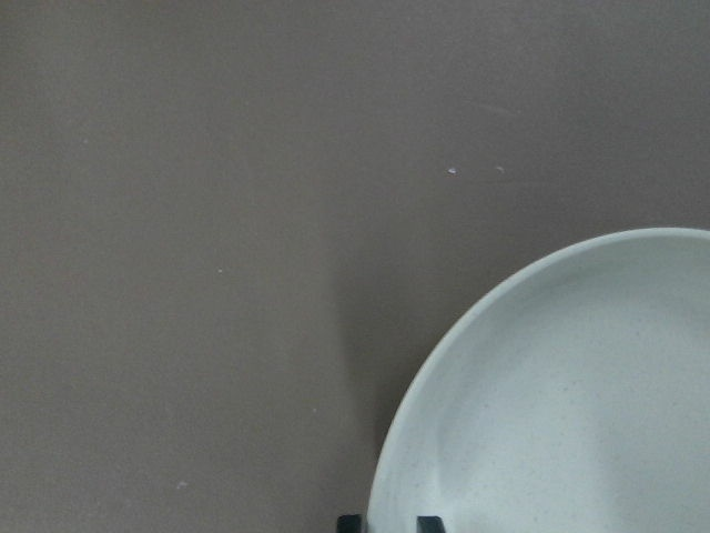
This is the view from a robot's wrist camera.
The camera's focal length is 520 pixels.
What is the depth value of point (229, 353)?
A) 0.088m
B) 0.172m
B
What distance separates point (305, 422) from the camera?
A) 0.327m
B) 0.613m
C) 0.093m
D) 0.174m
D
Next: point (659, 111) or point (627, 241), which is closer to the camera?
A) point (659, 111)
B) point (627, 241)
B
